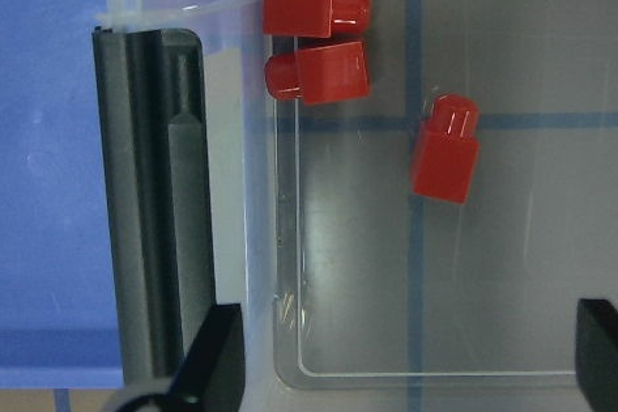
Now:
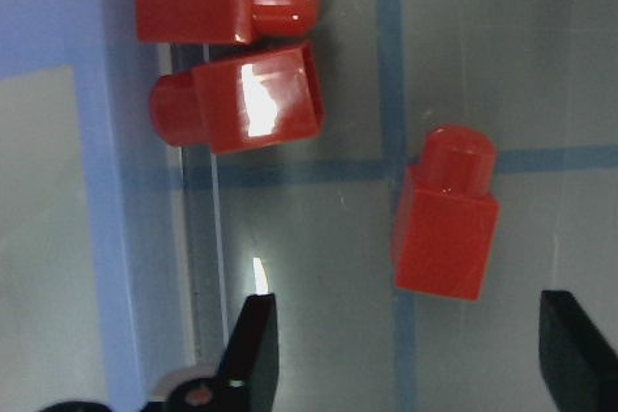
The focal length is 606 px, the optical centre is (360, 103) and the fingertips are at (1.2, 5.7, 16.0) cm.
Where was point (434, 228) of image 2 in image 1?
[438, 156]
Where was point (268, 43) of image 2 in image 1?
[339, 38]
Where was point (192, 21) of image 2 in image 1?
[296, 23]
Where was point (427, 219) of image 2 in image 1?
[434, 150]
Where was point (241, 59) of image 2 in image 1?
[326, 46]
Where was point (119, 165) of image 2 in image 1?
[243, 114]
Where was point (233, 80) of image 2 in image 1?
[320, 59]
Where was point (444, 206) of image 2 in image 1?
[445, 143]
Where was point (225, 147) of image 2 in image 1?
[313, 100]
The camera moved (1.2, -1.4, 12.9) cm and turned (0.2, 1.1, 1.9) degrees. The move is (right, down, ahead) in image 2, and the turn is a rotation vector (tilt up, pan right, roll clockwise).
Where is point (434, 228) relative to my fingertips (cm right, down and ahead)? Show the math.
Same point in image 1: (438, 156)
Lens distortion: small
Corrected for the turn = (438, 156) rotated by (-0.2, -1.1, -1.9) degrees = (428, 156)
Shift in y = 156 − 228 = -72 px
Pixels from centre = 156 − 103 = 53 px
Depth = (focal length × move down − pixels from centre × move ahead) ÷ shift = (606 × (-1.4) − 53 × 12.9) ÷ (-72) = (-848.4 − 683.7) ÷ (-72) = -1532.1 ÷ (-72) = 21.3 cm
Right of the camera = (x − centre x) × depth ÷ focal length = (434 − 360) × 21.3 ÷ 606 = 2.6 cm
Down from the camera = (y − centre y) × depth ÷ focal length = (228 − 103) × 21.3 ÷ 606 = 4.4 cm
From the fingertips = (right, down, depth) − fingertips = (2.6, 4.4, 21.3) − (1.2, 5.7, 16.0) = (1.4, -1.3, 5.3) cm
Between the fingers? no
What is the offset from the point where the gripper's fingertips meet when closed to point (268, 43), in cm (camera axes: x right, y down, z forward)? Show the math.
Same point in image 1: (339, 38)
Lens distortion: small
Corrected for the turn = (339, 38) rotated by (-0.2, -1.1, -1.9) degrees = (325, 41)
Shift in x = 325 − 268 = 57 px
Pixels from centre = 325 − 360 = -35 px
Depth = (focal length × move right − pixels from centre × move ahead) ÷ shift = (606 × 1.2 − (-35) × 12.9) ÷ 57 = (727.2 − (-451.5)) ÷ 57 = 1178.7 ÷ 57 = 20.7 cm
Right of the camera = (x − centre x) × depth ÷ focal length = (268 − 360) × 20.7 ÷ 606 = -3.1 cm
Down from the camera = (y − centre y) × depth ÷ focal length = (43 − 103) × 20.7 ÷ 606 = -2.0 cm
From the fingertips = (right, down, depth) − fingertips = (-3.1, -2.0, 20.7) − (1.2, 5.7, 16.0) = (-4.3, -7.7, 4.7) cm
Between the fingers? no
